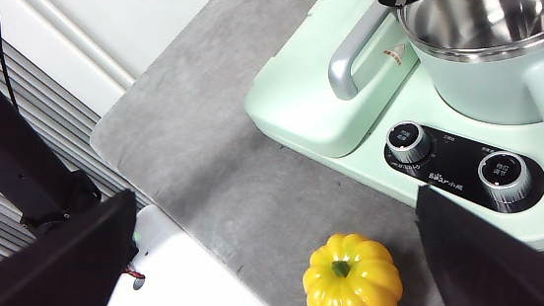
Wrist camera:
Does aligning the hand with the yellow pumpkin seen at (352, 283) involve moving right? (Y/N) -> Y
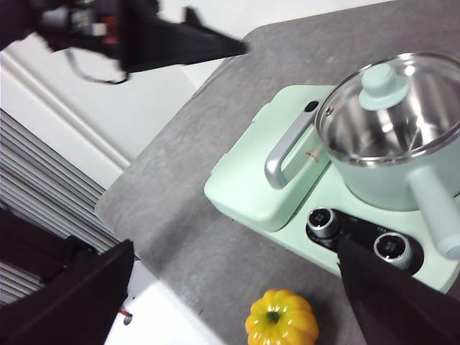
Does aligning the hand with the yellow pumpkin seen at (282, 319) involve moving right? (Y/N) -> Y
